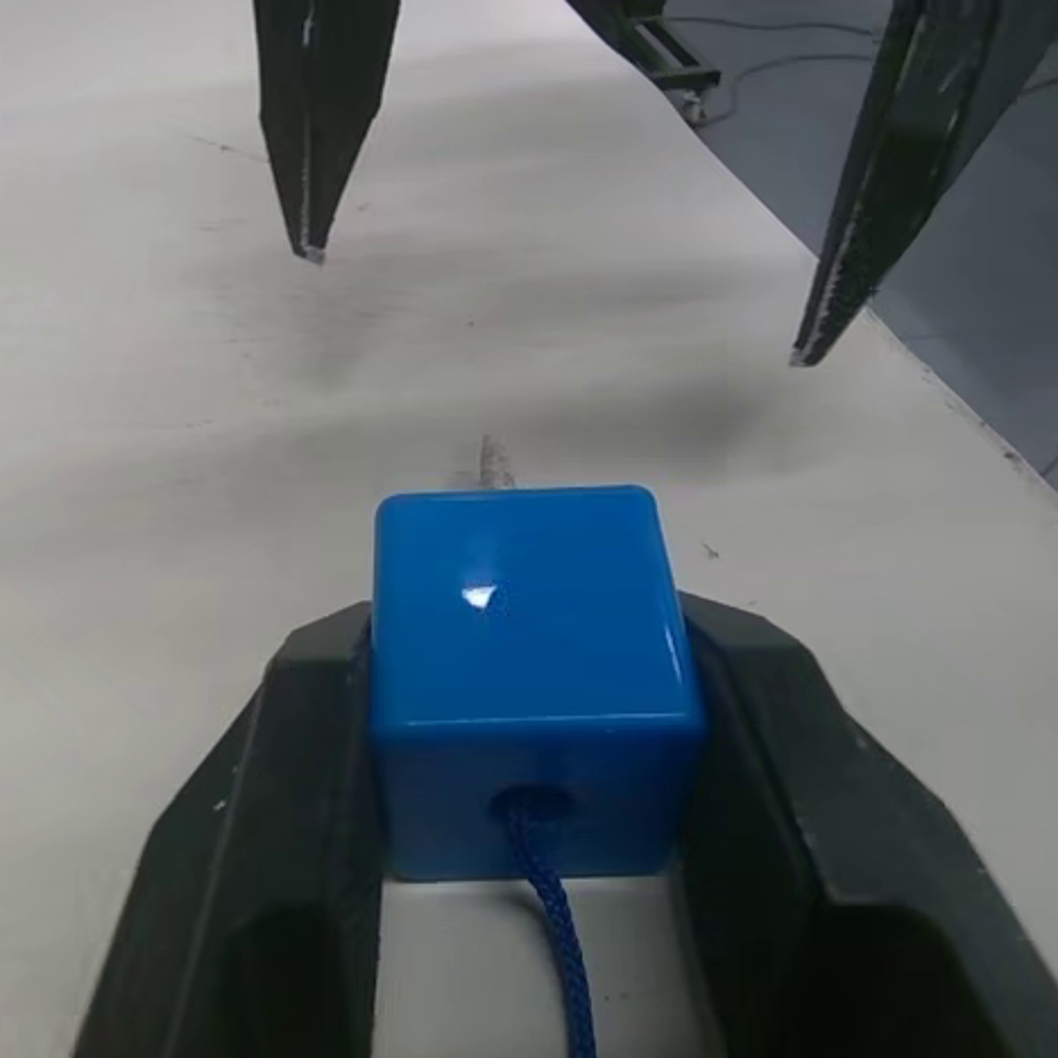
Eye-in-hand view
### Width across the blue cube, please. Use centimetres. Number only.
2.7

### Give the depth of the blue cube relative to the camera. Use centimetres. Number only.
7.7

